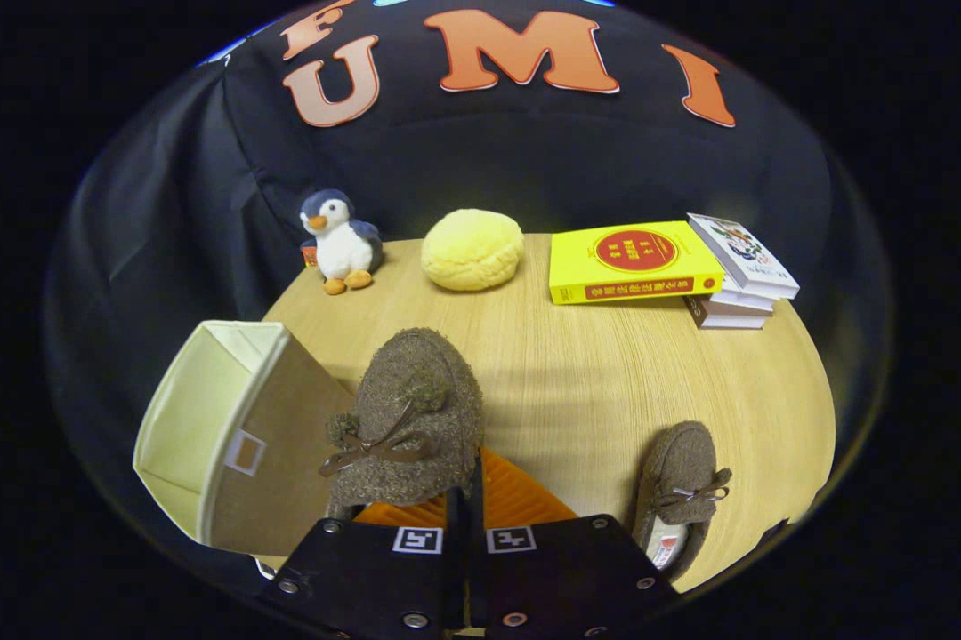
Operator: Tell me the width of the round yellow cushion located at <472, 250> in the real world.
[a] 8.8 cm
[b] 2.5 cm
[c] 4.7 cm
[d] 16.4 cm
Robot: d
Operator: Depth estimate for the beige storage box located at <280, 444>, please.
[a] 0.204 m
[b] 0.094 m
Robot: a
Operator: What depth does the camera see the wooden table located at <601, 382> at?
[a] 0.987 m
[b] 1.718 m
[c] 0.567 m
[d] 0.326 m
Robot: d
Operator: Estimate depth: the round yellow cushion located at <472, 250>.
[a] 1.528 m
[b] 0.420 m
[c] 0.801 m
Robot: b
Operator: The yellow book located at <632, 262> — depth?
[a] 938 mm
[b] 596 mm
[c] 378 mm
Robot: c
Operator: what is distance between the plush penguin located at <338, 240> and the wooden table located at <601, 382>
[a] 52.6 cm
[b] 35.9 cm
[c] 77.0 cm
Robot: a
